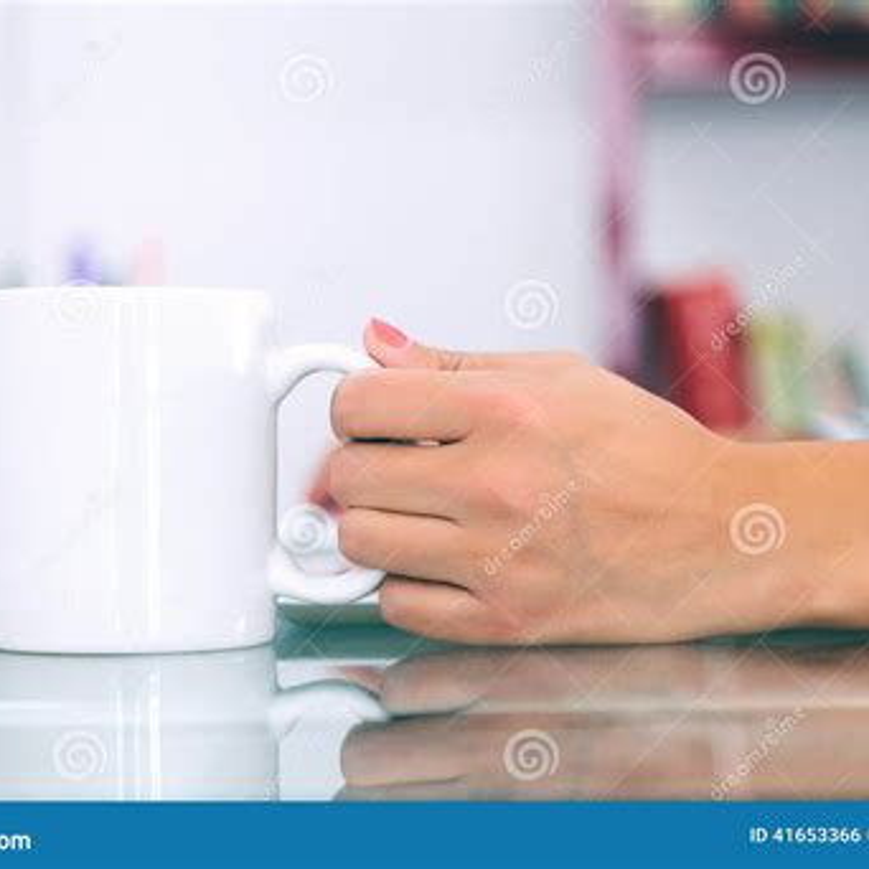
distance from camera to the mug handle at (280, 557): 64.8 cm
